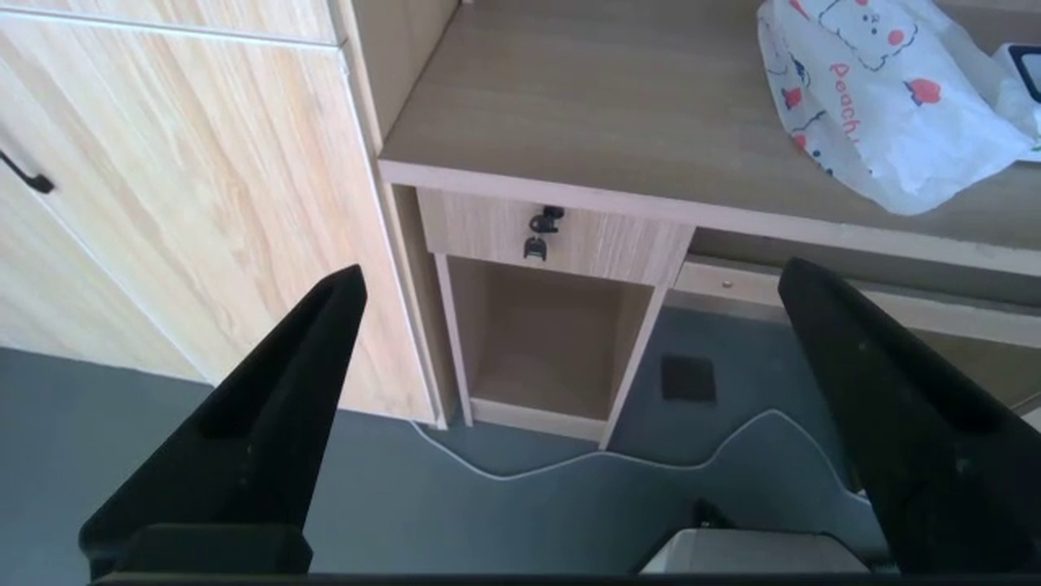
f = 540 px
Input: How far is the locked drawer @ column 588, row 243 from me, looking through this camera (inches)?
Output: 23.5
Input: Please tell me how long the locked drawer @ column 588, row 243 is. Measure in inches.
Output: 11.5
